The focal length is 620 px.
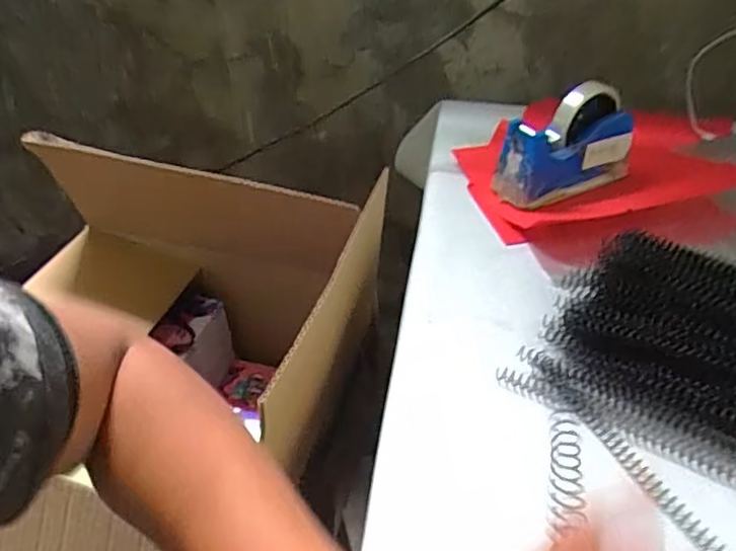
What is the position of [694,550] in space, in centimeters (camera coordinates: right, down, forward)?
(20.2, 17.0, 38.1)

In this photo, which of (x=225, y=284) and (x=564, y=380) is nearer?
(x=564, y=380)

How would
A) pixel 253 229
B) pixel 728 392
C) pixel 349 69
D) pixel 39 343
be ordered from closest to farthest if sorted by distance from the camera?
pixel 39 343 < pixel 728 392 < pixel 253 229 < pixel 349 69

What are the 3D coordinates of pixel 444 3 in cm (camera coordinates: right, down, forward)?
(12.4, -44.2, 100.3)

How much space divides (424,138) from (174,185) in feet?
1.622

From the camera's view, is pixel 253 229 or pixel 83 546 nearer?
pixel 83 546

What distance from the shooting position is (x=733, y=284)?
1.650ft

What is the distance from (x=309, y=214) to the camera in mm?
678

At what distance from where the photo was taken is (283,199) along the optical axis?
65.6cm

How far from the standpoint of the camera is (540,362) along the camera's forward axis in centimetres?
49.1

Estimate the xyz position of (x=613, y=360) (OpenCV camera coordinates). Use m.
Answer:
(0.189, 0.065, 0.475)

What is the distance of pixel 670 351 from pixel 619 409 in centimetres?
6.0

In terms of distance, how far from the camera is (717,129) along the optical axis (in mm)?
843

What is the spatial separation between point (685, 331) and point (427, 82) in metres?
0.701

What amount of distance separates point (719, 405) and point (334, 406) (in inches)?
13.76

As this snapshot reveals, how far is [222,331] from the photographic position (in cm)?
83.2

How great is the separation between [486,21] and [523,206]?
0.425 m

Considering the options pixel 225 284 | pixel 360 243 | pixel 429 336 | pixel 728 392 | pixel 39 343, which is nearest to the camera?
pixel 39 343

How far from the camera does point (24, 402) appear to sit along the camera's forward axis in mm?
244

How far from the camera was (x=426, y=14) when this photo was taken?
3.212ft

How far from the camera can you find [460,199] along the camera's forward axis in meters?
0.708

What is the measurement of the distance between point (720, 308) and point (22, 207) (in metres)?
1.299
